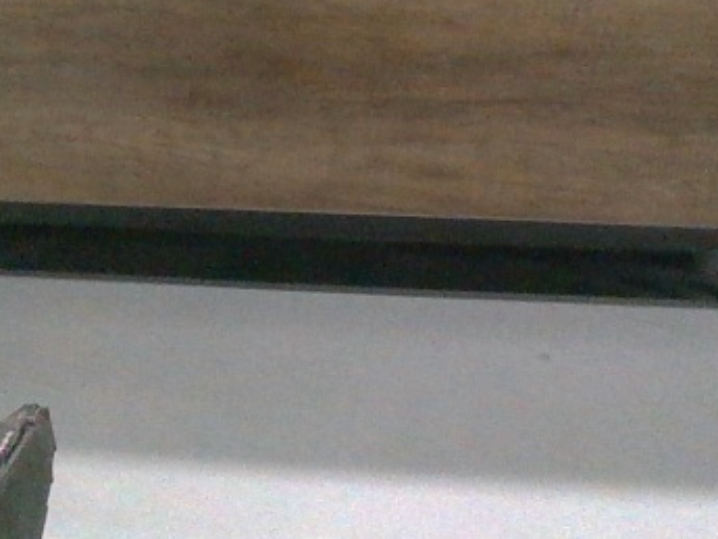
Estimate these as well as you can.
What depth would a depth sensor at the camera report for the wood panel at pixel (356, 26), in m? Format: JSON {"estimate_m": 0.859}
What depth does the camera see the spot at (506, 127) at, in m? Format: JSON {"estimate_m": 0.916}
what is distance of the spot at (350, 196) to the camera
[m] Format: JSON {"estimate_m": 0.976}
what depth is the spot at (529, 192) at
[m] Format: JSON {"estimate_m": 0.961}
